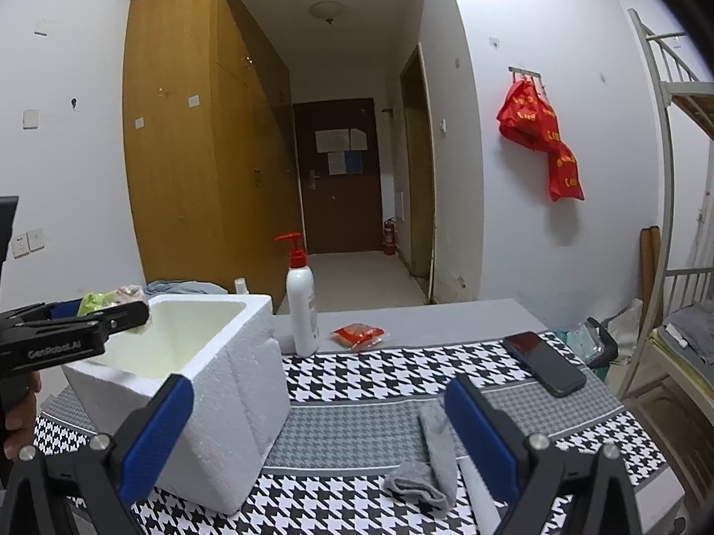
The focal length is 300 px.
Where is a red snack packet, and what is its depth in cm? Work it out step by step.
Position in the image: (357, 335)
Edge pixels: (333, 341), (384, 331)
Size in pixels = sqrt((384 - 333)^2 + (341 - 331)^2) = 52 px
Physical size ≈ 9.3 cm
Depth = focal length * physical size / size in pixels = 300 * 9.3 / 52 = 53.7 cm
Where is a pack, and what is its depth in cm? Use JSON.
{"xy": [104, 300], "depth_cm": 21.3}
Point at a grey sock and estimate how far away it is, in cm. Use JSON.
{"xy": [431, 458], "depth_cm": 25.5}
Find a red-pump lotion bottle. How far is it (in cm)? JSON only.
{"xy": [302, 310], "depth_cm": 46.6}
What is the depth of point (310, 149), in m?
3.620
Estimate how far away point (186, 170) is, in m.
1.378
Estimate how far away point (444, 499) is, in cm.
20.1
